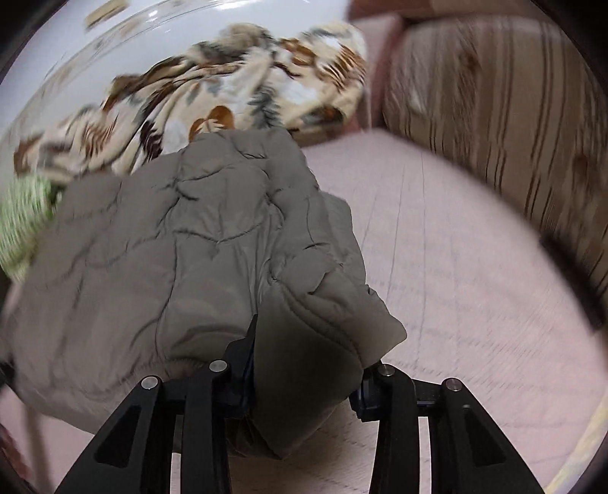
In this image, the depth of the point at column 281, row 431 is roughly 78 mm.
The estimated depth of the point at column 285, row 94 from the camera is 397 mm.
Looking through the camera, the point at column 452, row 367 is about 139 mm away.
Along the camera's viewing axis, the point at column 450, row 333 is 159 mm out.
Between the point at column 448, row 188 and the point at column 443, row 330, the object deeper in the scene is the point at column 448, row 188.
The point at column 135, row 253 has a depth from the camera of 140 mm.
